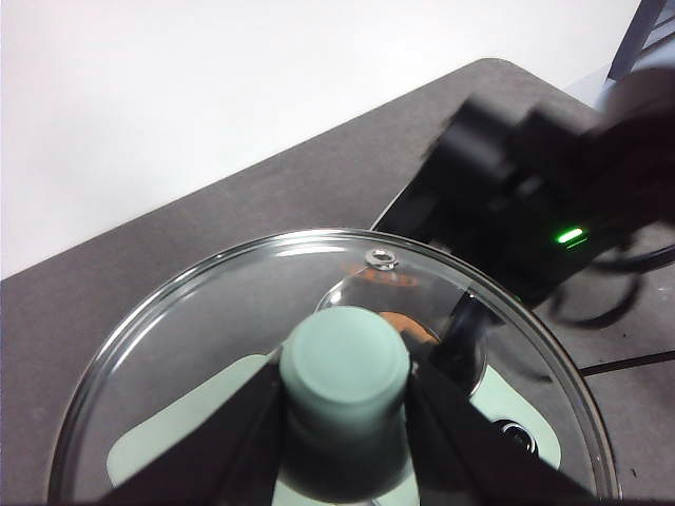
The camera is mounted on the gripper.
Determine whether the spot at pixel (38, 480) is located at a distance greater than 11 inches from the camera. Yes.
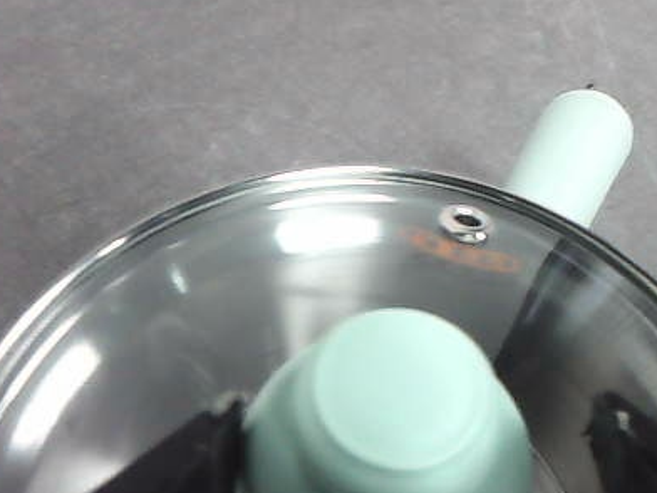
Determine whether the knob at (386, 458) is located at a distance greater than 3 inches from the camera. Yes.
